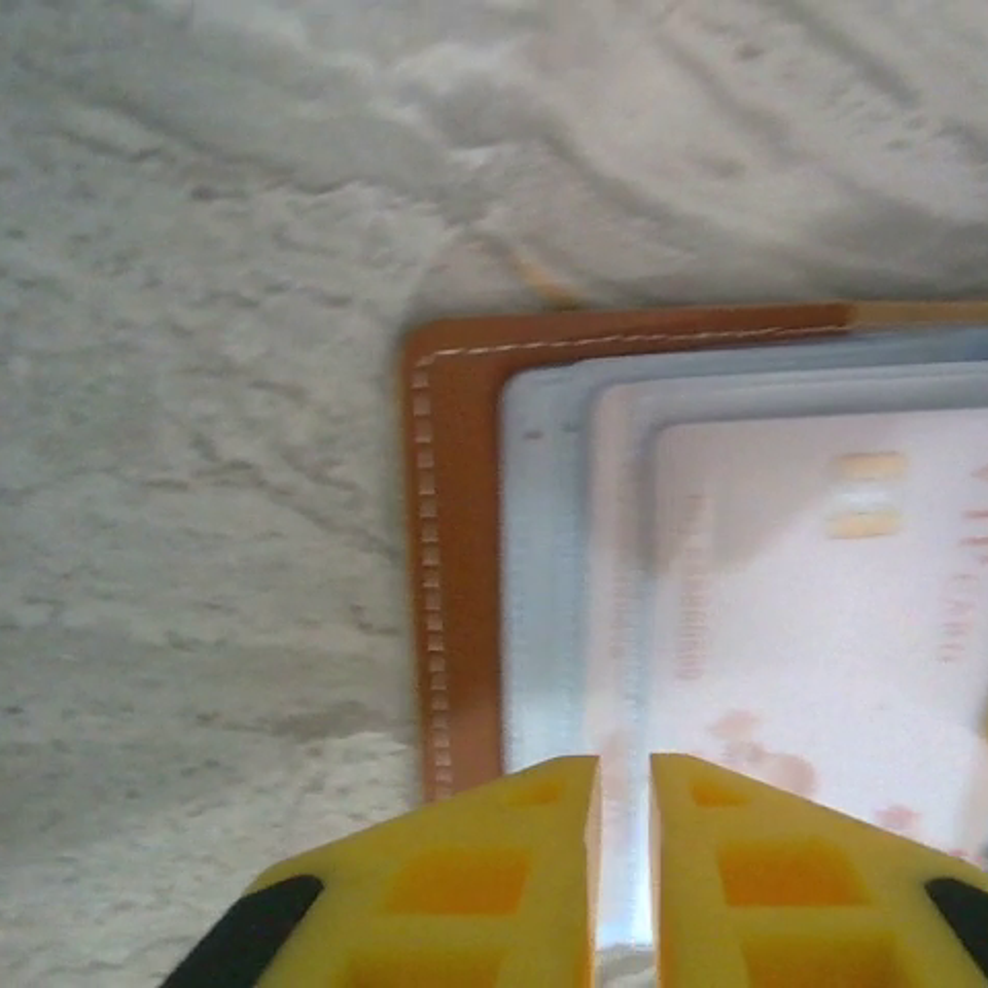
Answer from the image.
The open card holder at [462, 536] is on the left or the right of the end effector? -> Left.
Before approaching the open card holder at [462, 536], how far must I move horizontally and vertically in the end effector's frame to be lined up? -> 19 mm to the left, then 27 mm up.
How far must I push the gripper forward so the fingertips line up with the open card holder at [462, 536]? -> Approximately 13 mm.
